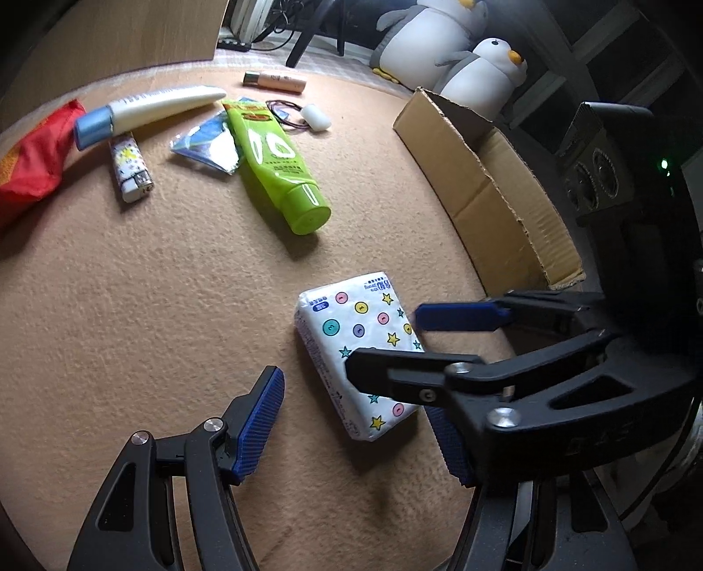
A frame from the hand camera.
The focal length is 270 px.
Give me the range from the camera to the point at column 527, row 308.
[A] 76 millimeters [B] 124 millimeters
[B] 124 millimeters
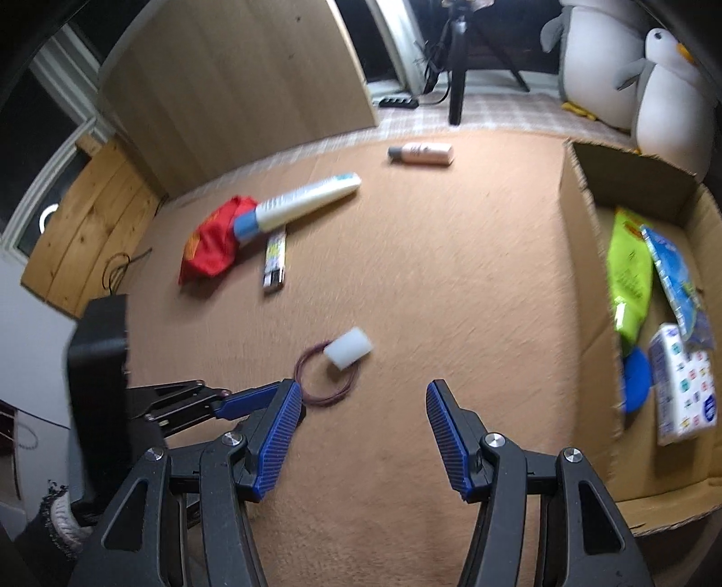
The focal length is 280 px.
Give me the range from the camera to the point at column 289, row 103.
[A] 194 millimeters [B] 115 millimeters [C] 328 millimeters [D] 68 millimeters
[C] 328 millimeters
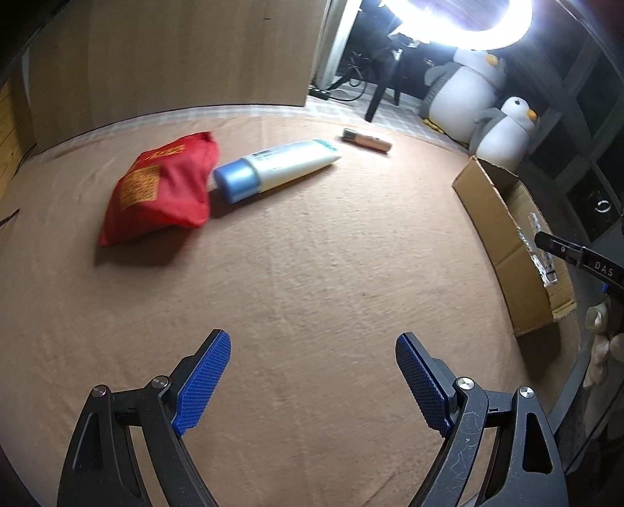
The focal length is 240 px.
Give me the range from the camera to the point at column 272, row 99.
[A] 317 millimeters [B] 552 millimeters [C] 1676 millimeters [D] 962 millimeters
[A] 317 millimeters
